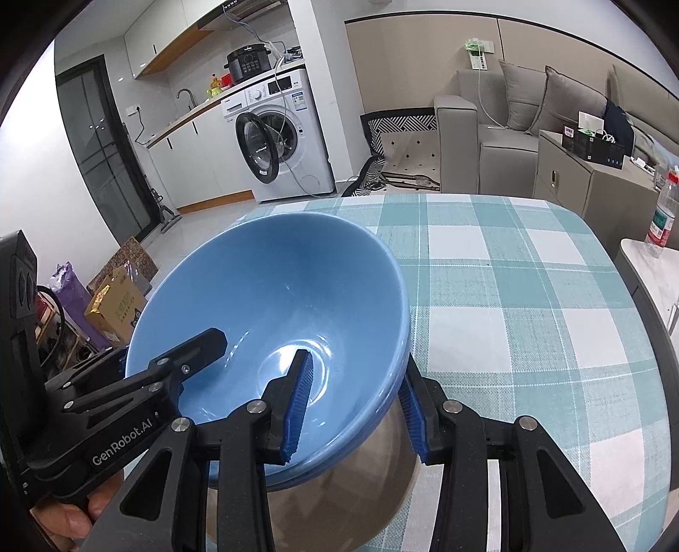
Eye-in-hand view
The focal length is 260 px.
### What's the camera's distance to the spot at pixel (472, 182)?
I'd say 106.7 cm.

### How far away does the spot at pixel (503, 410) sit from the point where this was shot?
16.6 cm.

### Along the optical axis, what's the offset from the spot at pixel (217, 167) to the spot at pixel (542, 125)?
Something like -81.8 cm.

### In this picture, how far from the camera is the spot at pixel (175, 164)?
About 173.9 cm.

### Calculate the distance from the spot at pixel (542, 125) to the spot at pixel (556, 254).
130.1 cm

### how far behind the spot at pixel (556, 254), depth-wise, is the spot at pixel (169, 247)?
Close to 144.5 cm.

